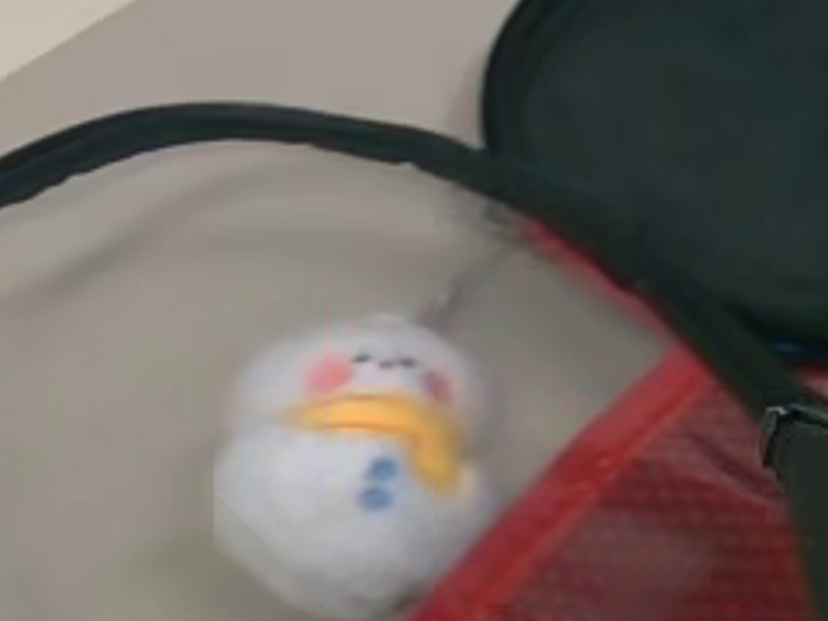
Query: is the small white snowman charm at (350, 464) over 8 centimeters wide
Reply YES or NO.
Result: NO.
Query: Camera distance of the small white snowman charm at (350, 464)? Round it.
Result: 25 centimeters.
